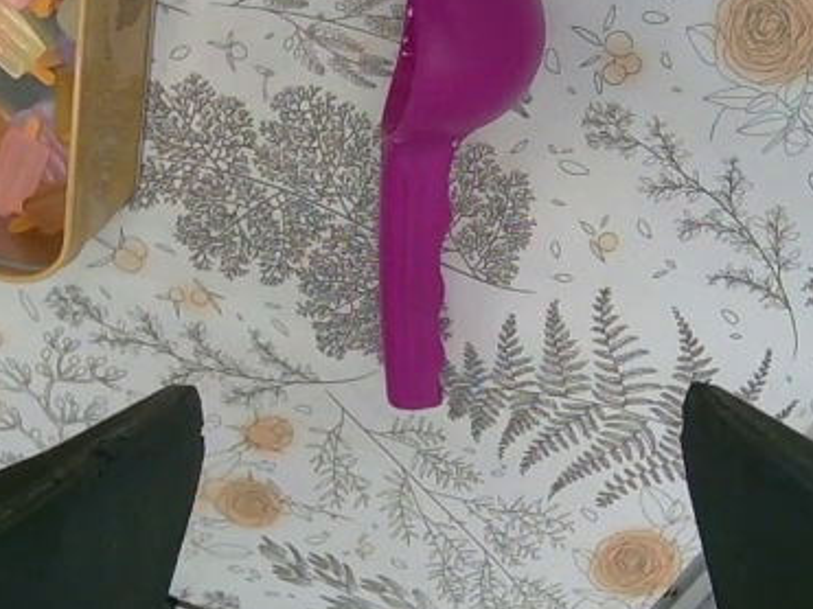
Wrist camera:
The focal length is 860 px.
How much lateral travel brings the tool tip in line with the magenta scoop at (476, 27) (centimeters)? Answer in JSON. Use signs: + is right.
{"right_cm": 0.8}
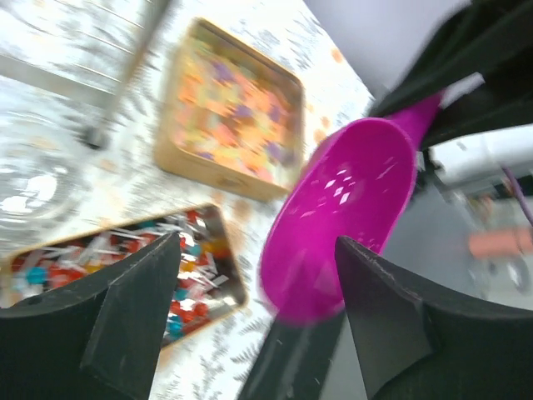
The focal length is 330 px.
How much lateral travel brings the tool tip in line with the magenta scoop at (354, 191) (centimeters)? Answer in JSON. Use signs: + is right.
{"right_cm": 5.4}
